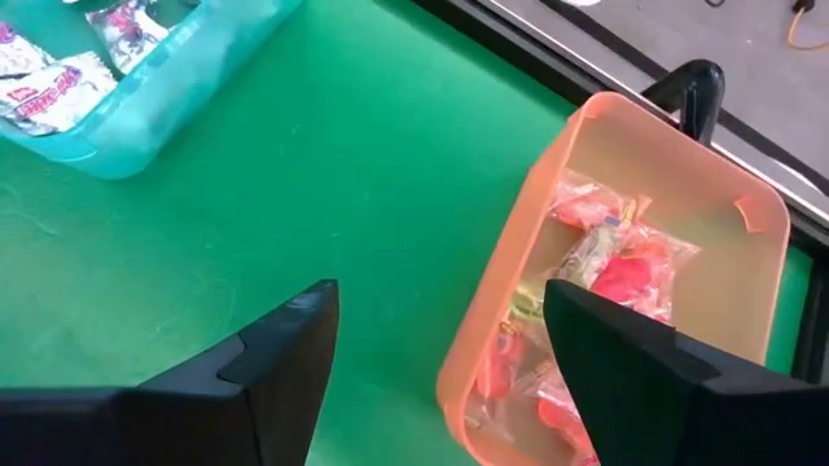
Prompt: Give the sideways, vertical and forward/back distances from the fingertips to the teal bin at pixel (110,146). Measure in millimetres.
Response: left 140; up 27; forward 84

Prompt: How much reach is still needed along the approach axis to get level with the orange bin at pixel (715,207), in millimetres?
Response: 140

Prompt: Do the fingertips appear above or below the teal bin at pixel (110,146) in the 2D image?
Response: below

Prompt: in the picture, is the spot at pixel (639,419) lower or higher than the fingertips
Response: lower

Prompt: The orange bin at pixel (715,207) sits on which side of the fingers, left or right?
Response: right

